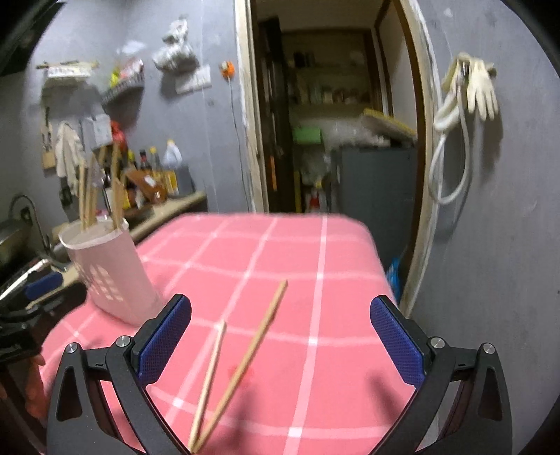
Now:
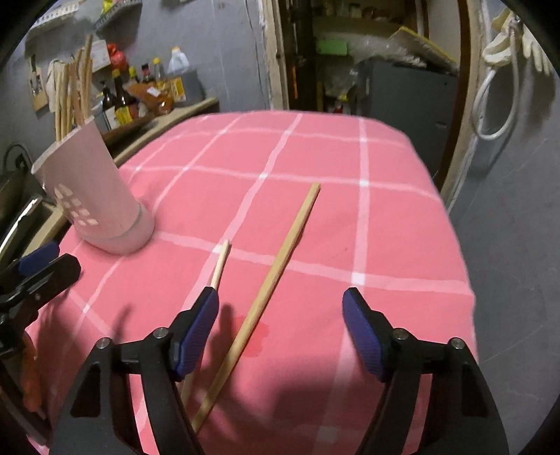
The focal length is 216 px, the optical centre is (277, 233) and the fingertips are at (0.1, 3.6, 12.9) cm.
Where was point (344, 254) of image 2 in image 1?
[303, 326]
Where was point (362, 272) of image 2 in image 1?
[315, 337]
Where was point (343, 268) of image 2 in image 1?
[302, 335]
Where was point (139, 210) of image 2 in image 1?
[156, 296]
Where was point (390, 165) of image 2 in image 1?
[342, 258]
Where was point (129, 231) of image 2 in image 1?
[148, 310]
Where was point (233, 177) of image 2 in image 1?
[224, 275]
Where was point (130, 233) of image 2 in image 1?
[148, 312]
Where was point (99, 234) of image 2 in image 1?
[123, 308]
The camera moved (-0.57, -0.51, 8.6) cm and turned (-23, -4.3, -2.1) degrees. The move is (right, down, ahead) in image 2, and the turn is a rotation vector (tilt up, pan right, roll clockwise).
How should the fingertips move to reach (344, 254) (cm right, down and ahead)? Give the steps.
In image 1: (303, 326)
Lens distortion: small
With the camera's turn undone = (303, 326) rotated by (23, 4.3, 2.1) degrees = (315, 236)
Disparity in x = 315 - 344 = -29 px
Pixels from centre = 315 - 277 = 38 px
Depth = (focal length * move right - pixels from centre * move ahead) / disparity = (216 * (-0.57) - 38 * 8.6) / (-29) = (-123.12 - 326.8) / (-29) = -449.92 / (-29) = 15.5 cm
Right of the camera = (x - centre x) * depth / focal length = (344 - 277) * 15.5 / 216 = 4.8 cm
Down from the camera = (y - centre y) * depth / focal length = (254 - 233) * 15.5 / 216 = 1.5 cm
Offset = (right, down, depth) - fingertips = (4.8, 1.5, 15.5) - (0.1, 3.6, 12.9) = (4.7, -2.1, 2.6) cm
If I closed now, would that point be between the fingertips? no
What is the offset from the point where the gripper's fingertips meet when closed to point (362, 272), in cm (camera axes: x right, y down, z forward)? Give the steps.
In image 1: (315, 337)
Lens distortion: small
With the camera's turn undone = (315, 337) rotated by (23, 4.3, 2.1) degrees = (325, 245)
Disparity in x = 325 - 362 = -37 px
Pixels from centre = 325 - 277 = 48 px
Depth = (focal length * move right - pixels from centre * move ahead) / disparity = (216 * (-0.57) - 48 * 8.6) / (-37) = (-123.12 - 412.8) / (-37) = -535.92 / (-37) = 14.5 cm
Right of the camera ~ 6.1 cm
Down from the camera ~ 2.8 cm
Offset = (right, down, depth) - fingertips = (6.1, 2.8, 14.5) - (0.1, 3.6, 12.9) = (6.0, -0.8, 1.6) cm
If I closed now, would that point be between the fingertips? no
